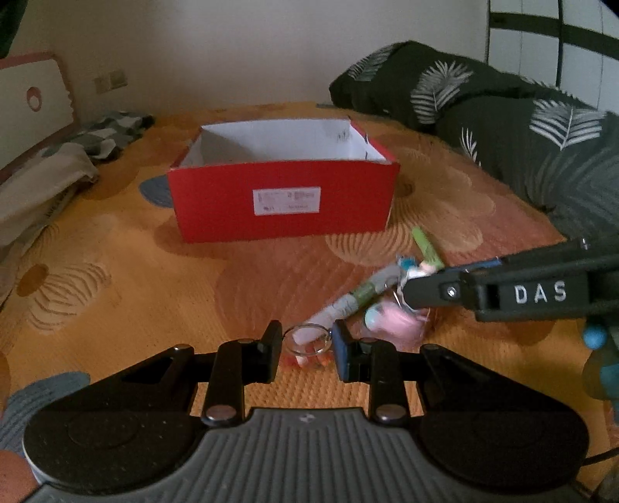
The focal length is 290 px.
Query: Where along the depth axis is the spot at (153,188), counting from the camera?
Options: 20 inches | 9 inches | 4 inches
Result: 20 inches
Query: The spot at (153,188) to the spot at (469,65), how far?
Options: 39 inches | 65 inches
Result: 39 inches
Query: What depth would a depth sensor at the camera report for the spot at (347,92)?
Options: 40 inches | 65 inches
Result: 40 inches
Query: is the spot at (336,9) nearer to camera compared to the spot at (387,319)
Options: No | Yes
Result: No
